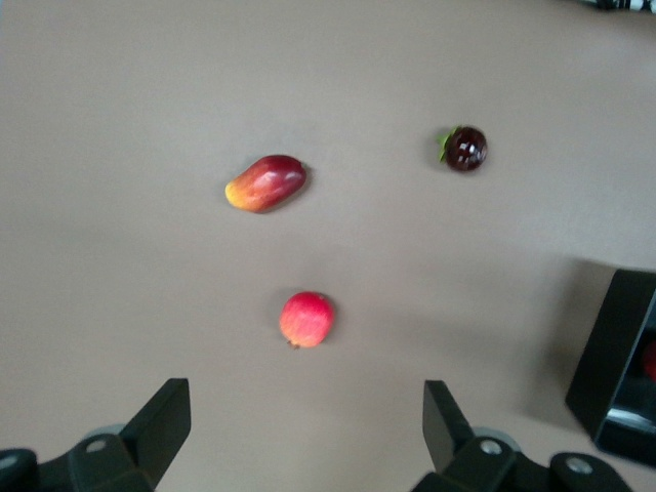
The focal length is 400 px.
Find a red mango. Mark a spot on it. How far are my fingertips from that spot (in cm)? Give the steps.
Where the fingertips would meet: at (306, 400), depth ~ 16.4 cm
Red mango: at (277, 176), depth ~ 55.4 cm
Ahead = object depth - fingertip depth = 55.4 - 16.4 = 39.0 cm
Right of the fingertips ~ -6.5 cm
Down from the fingertips ~ -16.5 cm
Total distance = sqrt(ahead**2 + right**2 + down**2) = sqrt(39.0**2 + (-6.5)**2 + (-16.5)**2) = 42.8 cm
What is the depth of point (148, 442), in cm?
11.7
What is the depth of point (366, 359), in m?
0.622
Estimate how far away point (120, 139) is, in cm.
63.4
